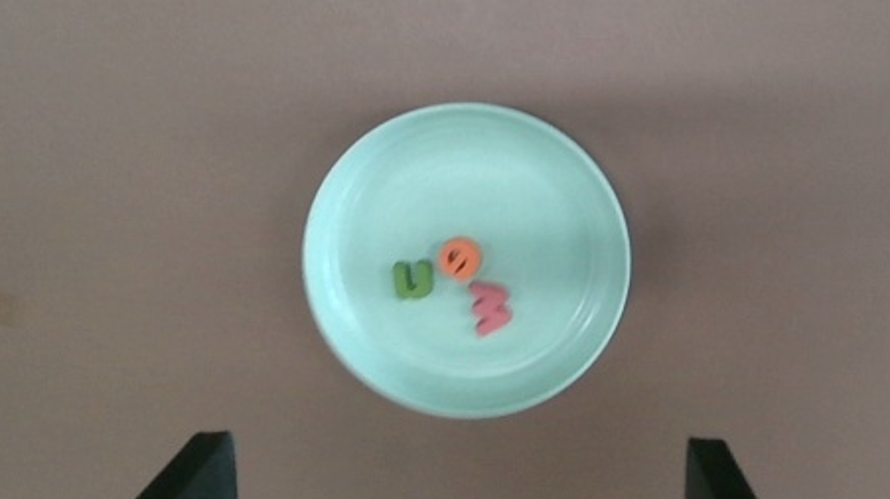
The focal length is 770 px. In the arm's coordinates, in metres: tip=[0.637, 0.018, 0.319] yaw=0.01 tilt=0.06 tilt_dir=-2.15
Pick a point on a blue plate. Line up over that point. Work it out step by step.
Blue plate: at (480, 172)
Spot straight below the gripper: (513, 185)
Gap right in the image ~ -0.020 m
Gap up in the image ~ 0.009 m
Image right, in the arm's axes = (cos(yaw), sin(yaw)) = (cos(0.01), sin(0.01)) = (1.000, 0.010)
Image up, in the arm's axes = (-sin(yaw), cos(yaw)) = (-0.010, 1.000)
Move = gap right * image right + gap up * image up = -0.020 * (1.000, 0.010) + 0.009 * (-0.010, 1.000) = (-0.020, 0.009) m
Goal = tip + move = (0.637, 0.018) + (-0.020, 0.009) = (0.617, 0.027) m
Distance to move = sqrt((-0.020)**2 + 0.009**2) = 0.022 m
Already lined up (within 0.02 m)? 0.022 >= 0.02, so no
